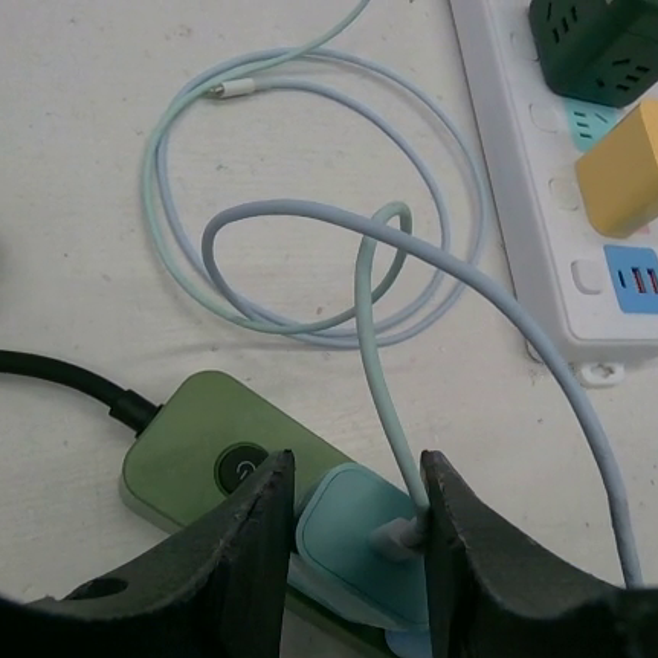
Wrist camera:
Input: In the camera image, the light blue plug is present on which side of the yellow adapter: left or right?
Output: left
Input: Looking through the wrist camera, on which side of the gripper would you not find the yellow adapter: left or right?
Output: left
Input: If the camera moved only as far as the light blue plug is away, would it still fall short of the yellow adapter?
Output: yes
